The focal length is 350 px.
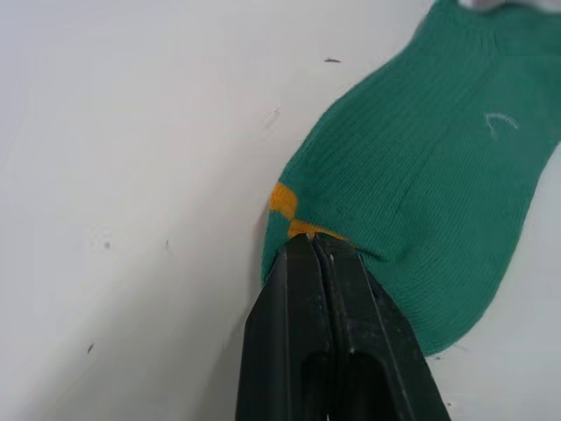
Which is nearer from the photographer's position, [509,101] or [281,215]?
[281,215]

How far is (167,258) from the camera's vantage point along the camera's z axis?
0.355 ft

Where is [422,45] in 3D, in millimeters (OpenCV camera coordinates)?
(62, -73, 151)

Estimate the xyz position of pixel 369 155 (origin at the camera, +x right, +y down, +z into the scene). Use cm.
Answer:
(2.9, -1.8, 11.4)

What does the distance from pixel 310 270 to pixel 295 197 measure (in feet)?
0.115

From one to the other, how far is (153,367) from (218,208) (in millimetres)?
51

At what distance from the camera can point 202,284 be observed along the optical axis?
4.12 inches

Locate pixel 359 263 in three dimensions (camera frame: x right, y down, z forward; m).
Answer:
(0.017, 0.011, 0.074)

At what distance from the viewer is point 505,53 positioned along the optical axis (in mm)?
156

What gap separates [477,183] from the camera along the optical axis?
0.119m

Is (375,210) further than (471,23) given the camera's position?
No

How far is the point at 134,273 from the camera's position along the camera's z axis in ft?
0.348

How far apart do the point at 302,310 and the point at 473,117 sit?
4.49 inches

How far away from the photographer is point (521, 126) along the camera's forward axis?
0.452 feet

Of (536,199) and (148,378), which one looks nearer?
(148,378)

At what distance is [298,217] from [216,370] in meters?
0.048

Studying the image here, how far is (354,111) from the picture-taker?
12.0cm

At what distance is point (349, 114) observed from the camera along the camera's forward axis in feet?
0.391

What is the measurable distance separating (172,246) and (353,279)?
0.210ft

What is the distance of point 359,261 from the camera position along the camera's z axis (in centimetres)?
7.5
